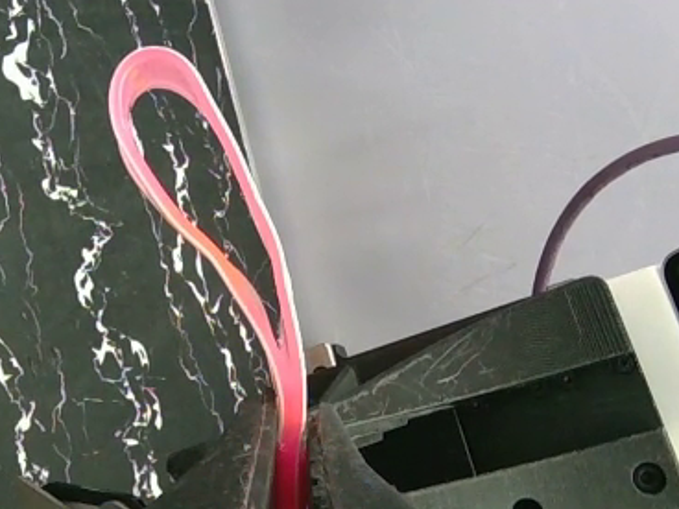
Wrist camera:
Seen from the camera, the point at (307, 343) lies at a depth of 80.2cm.
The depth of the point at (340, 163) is 72.2cm.
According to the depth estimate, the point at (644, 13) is 58.1cm from the camera.
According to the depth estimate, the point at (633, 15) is 58.4cm from the camera.
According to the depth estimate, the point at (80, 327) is 51.0cm from the camera.
